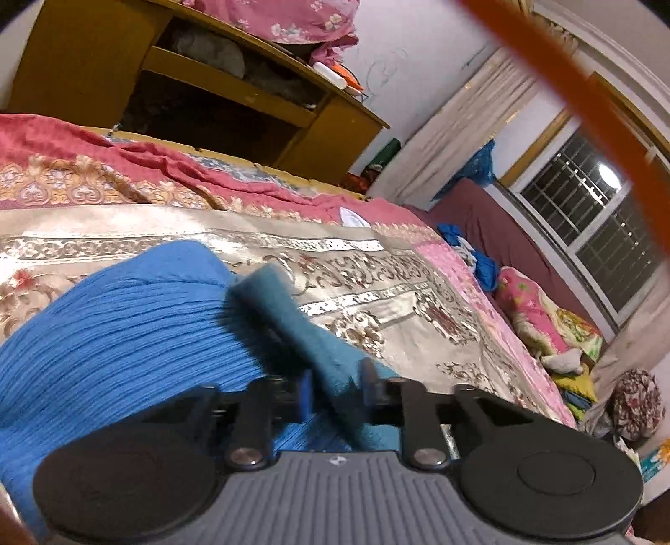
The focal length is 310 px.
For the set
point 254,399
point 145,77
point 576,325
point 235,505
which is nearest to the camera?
point 235,505

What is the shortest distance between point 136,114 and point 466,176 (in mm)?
2065

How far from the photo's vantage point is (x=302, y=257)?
1.375ft

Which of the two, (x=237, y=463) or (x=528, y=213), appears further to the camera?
(x=528, y=213)

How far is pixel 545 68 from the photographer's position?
1.485 metres

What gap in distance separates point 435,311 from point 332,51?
1.164 meters

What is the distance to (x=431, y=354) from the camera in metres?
0.470

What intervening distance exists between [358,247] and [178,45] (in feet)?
2.281

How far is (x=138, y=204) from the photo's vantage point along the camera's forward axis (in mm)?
283

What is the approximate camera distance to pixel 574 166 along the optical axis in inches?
69.24

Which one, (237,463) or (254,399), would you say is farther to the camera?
(254,399)

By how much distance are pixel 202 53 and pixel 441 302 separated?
888 mm

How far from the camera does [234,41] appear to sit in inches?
24.58

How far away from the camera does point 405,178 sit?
2.019m

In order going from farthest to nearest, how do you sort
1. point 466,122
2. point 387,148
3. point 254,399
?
point 387,148 > point 466,122 > point 254,399

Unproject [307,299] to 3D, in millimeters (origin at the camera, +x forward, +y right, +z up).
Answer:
(361, -34, -11)

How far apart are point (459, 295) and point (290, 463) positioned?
0.835 m

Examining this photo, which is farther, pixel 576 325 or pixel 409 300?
pixel 576 325

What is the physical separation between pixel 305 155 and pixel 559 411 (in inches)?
50.39

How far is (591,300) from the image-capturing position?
1.614m

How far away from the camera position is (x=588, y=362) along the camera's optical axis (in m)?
1.347

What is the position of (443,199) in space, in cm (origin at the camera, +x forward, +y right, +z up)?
(207.3, 76.3, 64.7)

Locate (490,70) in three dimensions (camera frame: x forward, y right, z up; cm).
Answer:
(164.7, 111.9, 160.3)
